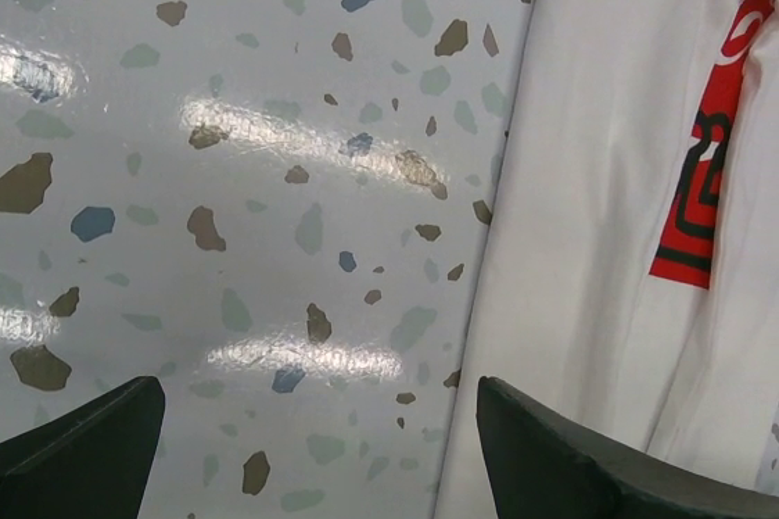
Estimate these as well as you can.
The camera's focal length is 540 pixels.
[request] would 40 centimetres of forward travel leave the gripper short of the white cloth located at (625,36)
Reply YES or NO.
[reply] NO
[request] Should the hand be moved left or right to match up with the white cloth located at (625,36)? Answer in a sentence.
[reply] For alignment with the white cloth located at (625,36), the direction of travel is right.
